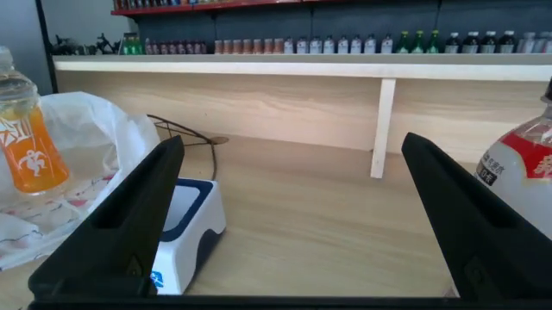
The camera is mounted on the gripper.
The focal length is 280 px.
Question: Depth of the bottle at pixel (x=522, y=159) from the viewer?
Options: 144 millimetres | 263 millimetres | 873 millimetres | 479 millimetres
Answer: 144 millimetres

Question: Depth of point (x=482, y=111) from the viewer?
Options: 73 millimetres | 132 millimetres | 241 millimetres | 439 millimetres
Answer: 439 millimetres

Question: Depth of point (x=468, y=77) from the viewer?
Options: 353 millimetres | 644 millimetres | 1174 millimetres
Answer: 353 millimetres

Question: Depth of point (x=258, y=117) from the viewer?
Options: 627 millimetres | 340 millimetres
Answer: 627 millimetres

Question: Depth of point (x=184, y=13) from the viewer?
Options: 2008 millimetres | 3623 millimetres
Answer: 2008 millimetres

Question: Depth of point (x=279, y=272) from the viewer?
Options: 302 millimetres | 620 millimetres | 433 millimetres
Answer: 302 millimetres

